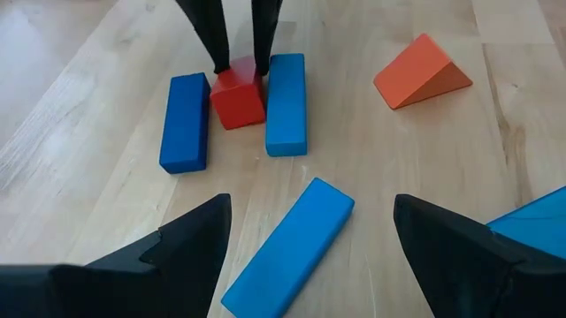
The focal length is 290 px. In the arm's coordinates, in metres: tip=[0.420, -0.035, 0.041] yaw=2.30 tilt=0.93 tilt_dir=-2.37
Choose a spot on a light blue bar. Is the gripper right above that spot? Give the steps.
Light blue bar: at (287, 243)
Going straight down, the gripper lands at: (310, 238)
Offset right in the picture ≈ -0.011 m
Offset up in the picture ≈ -0.002 m
Picture right, in the arm's axes = (cos(yaw), sin(yaw)) = (cos(2.30), sin(2.30)) = (-0.666, 0.746)
Picture up, in the arm's axes = (-sin(yaw), cos(yaw)) = (-0.746, -0.666)
Move = offset right · picture right + offset up · picture up = -0.011 · (-0.666, 0.746) + (-0.002) · (-0.746, -0.666) = (0.009, -0.007) m
Goal = tip + move = (0.420, -0.035) + (0.009, -0.007) = (0.429, -0.042) m
Distance to move = √(0.009² + (-0.007)²) = 0.011 m
Lined up (within 0.02 m)? 0.011 < 0.02, so yes
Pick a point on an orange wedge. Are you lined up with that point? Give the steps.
Orange wedge: at (424, 72)
Going straight down, the gripper lands at: (310, 238)
Offset right in the picture ≈ 0.074 m
Offset up in the picture ≈ 0.096 m
Picture right, in the arm's axes = (cos(yaw), sin(yaw)) = (cos(2.30), sin(2.30)) = (-0.666, 0.746)
Picture up, in the arm's axes = (-sin(yaw), cos(yaw)) = (-0.746, -0.666)
Move = offset right · picture right + offset up · picture up = 0.074 · (-0.666, 0.746) + 0.096 · (-0.746, -0.666) = (-0.121, -0.009) m
Goal = tip + move = (0.420, -0.035) + (-0.121, -0.009) = (0.299, -0.044) m
Distance to move = √((-0.121)² + (-0.009)²) = 0.121 m
Lined up (within 0.02 m)? 0.121 ≥ 0.02, so no
